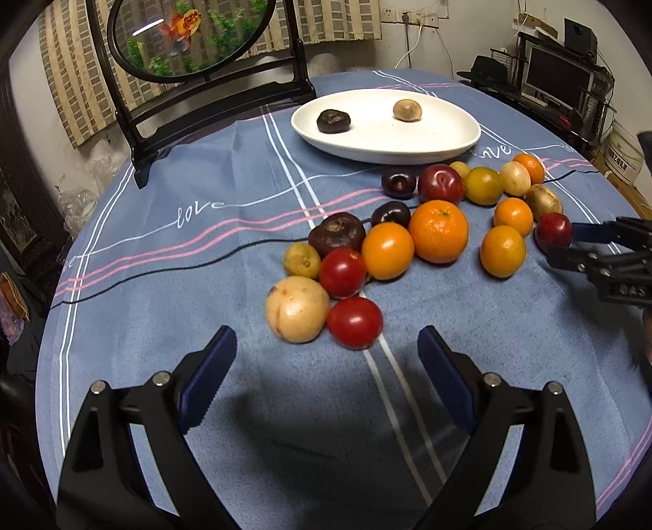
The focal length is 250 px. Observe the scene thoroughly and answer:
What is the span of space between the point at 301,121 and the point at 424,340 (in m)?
0.310

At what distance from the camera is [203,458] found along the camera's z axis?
0.334 feet

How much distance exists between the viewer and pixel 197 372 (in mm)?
75

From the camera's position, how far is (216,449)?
4.19 inches

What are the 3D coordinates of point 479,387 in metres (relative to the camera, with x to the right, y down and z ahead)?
(0.052, 0.044, 0.065)

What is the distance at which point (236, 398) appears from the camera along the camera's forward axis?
12.8cm

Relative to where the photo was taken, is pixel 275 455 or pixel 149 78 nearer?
pixel 275 455

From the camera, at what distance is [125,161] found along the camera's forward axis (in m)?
0.410

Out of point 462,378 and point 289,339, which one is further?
point 289,339

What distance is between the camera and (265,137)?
0.338 meters

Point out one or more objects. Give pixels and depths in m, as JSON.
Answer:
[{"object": "blue tablecloth", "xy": [204, 265], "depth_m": 0.197}, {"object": "pale tan round fruit", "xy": [296, 309], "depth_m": 0.137}, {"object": "white oval ceramic plate", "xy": [448, 138], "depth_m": 0.281}, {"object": "shiny round red tomato", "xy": [355, 322], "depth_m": 0.131}]

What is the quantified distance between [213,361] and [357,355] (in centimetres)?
8.4

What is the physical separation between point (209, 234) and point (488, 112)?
0.492m

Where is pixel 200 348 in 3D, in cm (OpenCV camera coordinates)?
(-8.7, 6.2, 15.0)

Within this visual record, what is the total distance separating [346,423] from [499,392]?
0.086m

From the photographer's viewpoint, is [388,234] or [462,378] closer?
[462,378]

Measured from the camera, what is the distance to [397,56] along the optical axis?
0.871 meters

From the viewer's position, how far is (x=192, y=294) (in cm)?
17.9
